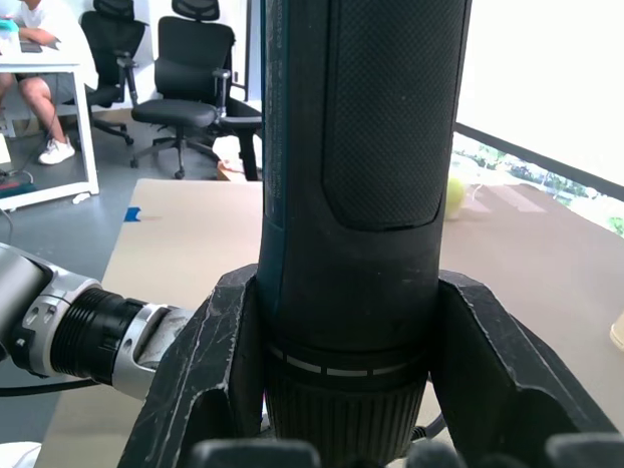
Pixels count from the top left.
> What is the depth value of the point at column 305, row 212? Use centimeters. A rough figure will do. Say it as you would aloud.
Seven centimetres.
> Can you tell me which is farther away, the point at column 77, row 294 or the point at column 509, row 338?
The point at column 77, row 294.
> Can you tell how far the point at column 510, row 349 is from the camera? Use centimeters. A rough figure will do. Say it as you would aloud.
Six centimetres.
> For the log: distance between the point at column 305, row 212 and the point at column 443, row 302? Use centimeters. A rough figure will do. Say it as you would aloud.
Four centimetres.
